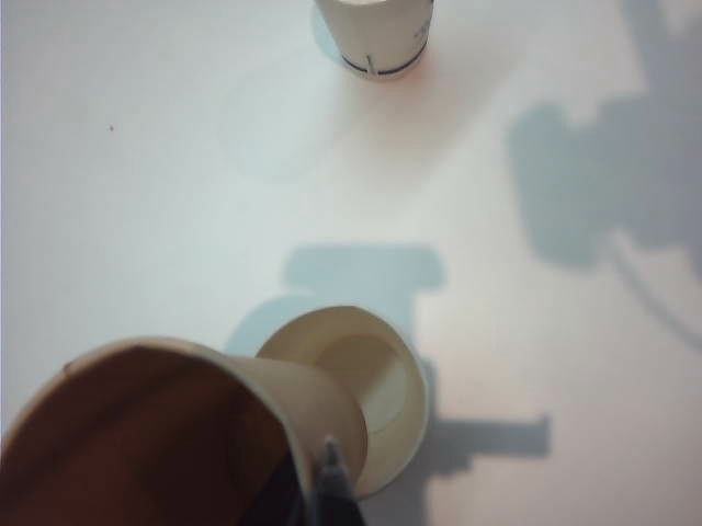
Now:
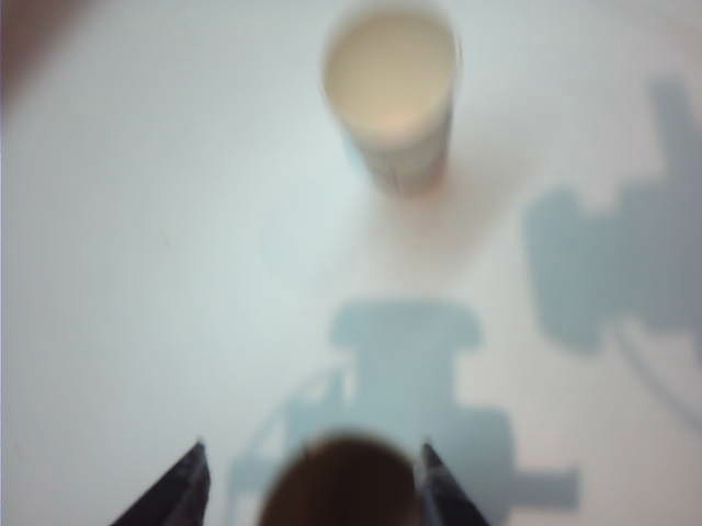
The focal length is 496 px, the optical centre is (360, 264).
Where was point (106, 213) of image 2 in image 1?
[48, 95]
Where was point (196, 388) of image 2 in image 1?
[160, 284]
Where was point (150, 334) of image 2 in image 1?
[105, 229]
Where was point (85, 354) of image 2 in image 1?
[33, 251]
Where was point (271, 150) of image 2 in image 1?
[234, 24]
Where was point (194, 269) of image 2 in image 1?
[151, 157]
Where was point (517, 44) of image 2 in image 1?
out of view
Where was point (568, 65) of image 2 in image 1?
out of view
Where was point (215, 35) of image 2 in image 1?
out of view
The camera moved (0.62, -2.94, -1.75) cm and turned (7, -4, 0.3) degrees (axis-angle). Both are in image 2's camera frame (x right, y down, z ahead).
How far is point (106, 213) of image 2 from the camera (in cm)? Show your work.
Same point in image 1: (48, 95)
Lens distortion: small
With the camera's turn undone = (48, 95) rotated by (-7, 4, -0.3) degrees = (103, 167)
Disparity in y = 167 − 213 = -46 px
Pixels from centre = 167 − 264 = -97 px
Depth = (focal length × move down − pixels from centre × move ahead) ÷ disparity = (496 × (-2.94) − (-97) × (-1.75)) ÷ (-46) = (-1458.24 − 169.75) ÷ (-46) = -1627.99 ÷ (-46) = 35.4 cm
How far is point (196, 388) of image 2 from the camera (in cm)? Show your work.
Same point in image 1: (160, 284)
Lens distortion: small
With the camera's turn undone = (160, 284) rotated by (-7, 4, -0.3) degrees = (197, 345)
Disparity in y = 345 − 388 = -43 px
Pixels from centre = 345 − 264 = 81 px
Depth = (focal length × move down − pixels from centre × move ahead) ÷ disparity = (496 × (-2.94) − 81 × (-1.75)) ÷ (-43) = (-1458.24 − (-141.75)) ÷ (-43) = -1316.49 ÷ (-43) = 30.6 cm
